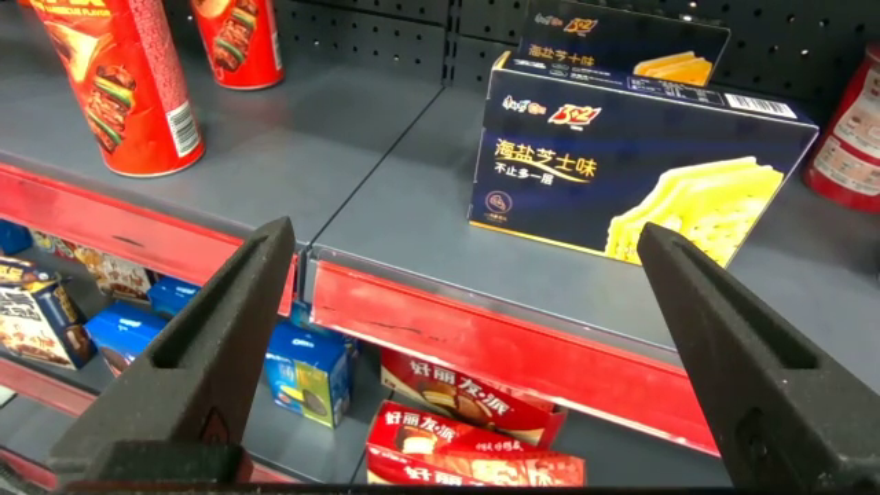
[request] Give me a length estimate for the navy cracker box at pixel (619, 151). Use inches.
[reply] 6.6 inches, roughly.
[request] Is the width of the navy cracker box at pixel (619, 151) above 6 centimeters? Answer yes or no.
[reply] Yes
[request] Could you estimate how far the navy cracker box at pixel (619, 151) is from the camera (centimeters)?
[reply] I'd estimate 26.2 centimeters.
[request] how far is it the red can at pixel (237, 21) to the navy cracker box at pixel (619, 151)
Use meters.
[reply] It comes to 0.343 meters.
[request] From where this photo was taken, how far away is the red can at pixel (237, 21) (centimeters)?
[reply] Looks like 39.3 centimeters.
